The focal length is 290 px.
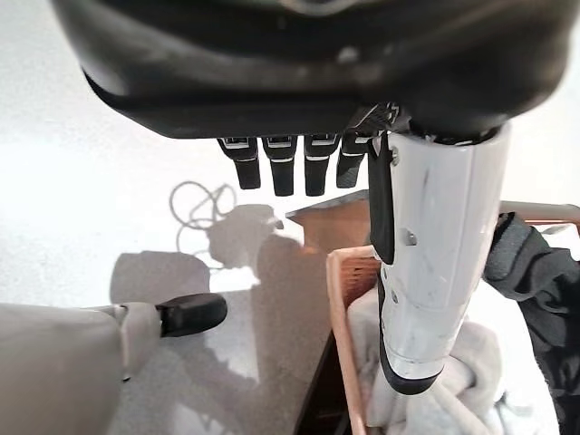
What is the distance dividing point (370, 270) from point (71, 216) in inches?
19.18

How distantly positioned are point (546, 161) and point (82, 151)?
107.3 cm

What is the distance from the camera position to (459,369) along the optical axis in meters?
0.117

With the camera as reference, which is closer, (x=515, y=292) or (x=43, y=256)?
(x=515, y=292)

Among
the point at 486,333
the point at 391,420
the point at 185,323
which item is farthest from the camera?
the point at 185,323

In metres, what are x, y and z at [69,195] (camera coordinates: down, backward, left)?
(-0.028, -0.477, 0.374)

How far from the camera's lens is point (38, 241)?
0.452 metres

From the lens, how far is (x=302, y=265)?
0.554 meters

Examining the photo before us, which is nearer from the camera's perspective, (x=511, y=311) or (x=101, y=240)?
(x=511, y=311)

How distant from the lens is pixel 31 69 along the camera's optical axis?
50.4cm

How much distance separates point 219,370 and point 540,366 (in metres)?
0.430

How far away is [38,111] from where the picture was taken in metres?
0.493

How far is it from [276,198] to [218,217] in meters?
0.116

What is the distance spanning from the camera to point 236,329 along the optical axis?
0.498m

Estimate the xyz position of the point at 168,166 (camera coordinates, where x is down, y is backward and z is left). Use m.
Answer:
(-0.083, -0.530, 0.236)

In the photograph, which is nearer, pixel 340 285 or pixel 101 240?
pixel 340 285

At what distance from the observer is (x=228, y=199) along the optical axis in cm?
54.6

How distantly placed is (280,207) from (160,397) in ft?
1.190

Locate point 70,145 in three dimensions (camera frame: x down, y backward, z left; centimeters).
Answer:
(-11.3, -49.3, 38.6)

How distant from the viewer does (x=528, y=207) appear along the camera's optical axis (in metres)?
0.317

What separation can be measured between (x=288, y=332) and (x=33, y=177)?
0.492m

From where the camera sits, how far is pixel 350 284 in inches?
8.86

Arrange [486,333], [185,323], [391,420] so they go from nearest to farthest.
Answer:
[486,333], [391,420], [185,323]
